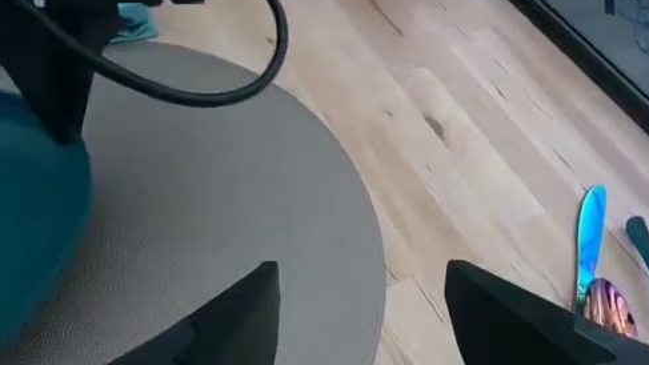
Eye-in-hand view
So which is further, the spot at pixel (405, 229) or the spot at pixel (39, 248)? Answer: the spot at pixel (405, 229)
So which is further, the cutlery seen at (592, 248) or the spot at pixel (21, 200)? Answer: the cutlery seen at (592, 248)
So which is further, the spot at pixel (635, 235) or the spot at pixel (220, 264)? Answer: the spot at pixel (635, 235)
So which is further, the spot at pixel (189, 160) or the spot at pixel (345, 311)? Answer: the spot at pixel (189, 160)
